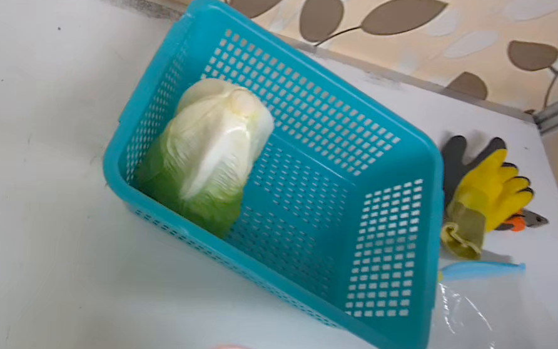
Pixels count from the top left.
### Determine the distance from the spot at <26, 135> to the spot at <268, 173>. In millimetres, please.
301 millimetres

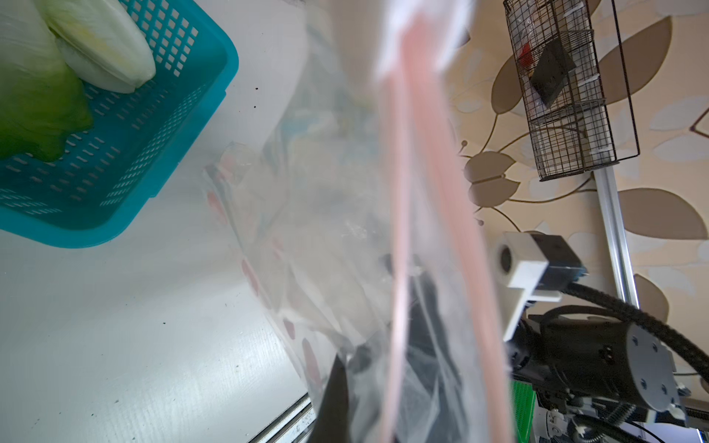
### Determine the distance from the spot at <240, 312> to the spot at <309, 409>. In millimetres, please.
202 millimetres

